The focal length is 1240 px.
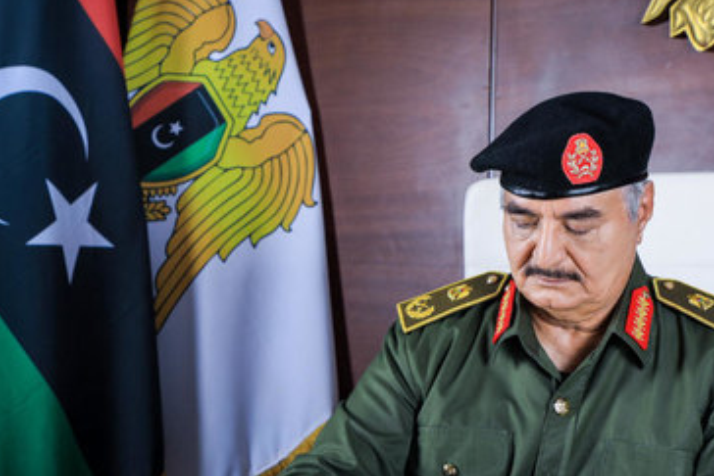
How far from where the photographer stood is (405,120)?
316 centimetres

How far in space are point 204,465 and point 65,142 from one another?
84cm

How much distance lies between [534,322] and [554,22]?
1.34 metres

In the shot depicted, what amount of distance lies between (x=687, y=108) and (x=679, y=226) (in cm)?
82

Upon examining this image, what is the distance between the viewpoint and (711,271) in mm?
2061

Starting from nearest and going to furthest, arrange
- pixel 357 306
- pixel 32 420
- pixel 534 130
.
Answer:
pixel 534 130 → pixel 32 420 → pixel 357 306

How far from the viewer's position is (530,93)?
300cm

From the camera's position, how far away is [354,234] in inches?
126

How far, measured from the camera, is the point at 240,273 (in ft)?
9.91

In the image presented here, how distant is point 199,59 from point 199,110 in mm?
130

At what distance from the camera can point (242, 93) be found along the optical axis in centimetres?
307

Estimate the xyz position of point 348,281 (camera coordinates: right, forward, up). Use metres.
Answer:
(-0.02, 3.22, -0.11)

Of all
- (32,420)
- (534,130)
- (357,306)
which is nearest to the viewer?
(534,130)

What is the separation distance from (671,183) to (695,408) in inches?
20.8

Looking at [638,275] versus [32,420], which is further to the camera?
[32,420]

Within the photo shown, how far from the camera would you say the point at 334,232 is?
3.23m

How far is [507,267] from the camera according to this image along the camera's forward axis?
84.2 inches

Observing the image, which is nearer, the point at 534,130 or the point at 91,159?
the point at 534,130

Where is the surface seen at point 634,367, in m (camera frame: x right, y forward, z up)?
(0.38, 1.74, -0.18)

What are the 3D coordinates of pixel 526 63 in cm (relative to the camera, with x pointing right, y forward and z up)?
(40, 300, 41)

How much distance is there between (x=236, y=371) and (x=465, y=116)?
0.84m

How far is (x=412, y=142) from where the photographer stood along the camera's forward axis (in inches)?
124

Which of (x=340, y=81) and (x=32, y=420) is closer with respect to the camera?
(x=32, y=420)
